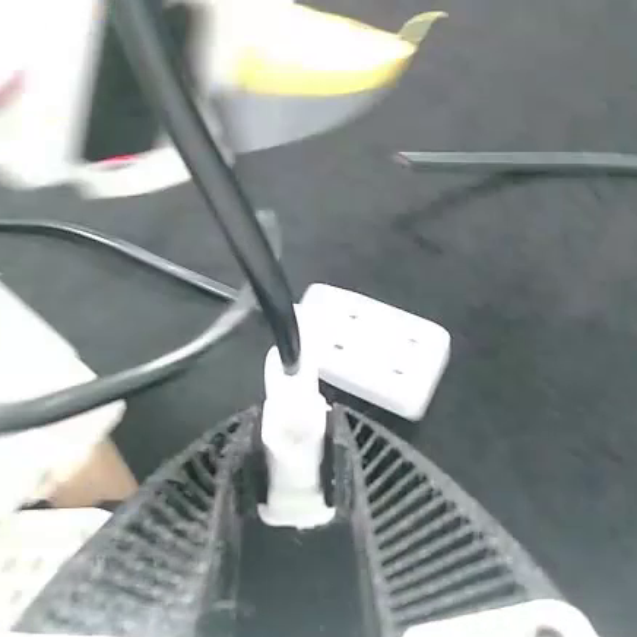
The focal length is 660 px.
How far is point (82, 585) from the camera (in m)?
0.085
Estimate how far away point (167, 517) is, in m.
0.098
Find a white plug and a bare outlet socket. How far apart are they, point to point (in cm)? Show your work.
White plug: pixel (292, 471), depth ≈ 12.9 cm
Bare outlet socket: pixel (374, 349), depth ≈ 22.1 cm
Difference across the image ≈ 3.0 cm
Depth difference = 22.1 - 12.9 = 9.2 cm
Distance = √(difference across the image² + depth difference²) = √(3.0² + 9.2²) = 9.7 cm
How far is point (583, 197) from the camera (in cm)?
25.5
